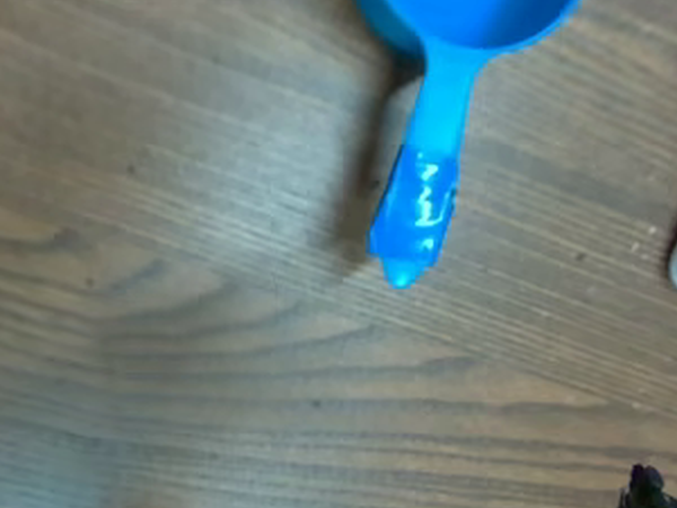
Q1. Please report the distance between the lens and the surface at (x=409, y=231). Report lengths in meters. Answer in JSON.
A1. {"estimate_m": 0.267}

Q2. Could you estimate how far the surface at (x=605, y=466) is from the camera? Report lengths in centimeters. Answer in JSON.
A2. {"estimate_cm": 34.7}

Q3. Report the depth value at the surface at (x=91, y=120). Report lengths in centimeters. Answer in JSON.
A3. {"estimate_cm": 28.6}

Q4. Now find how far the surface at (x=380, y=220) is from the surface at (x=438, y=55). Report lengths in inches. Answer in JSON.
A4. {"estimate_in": 2.4}

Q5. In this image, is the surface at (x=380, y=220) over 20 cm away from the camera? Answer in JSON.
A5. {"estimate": true}

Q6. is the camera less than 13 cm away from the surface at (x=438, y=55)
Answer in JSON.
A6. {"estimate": false}

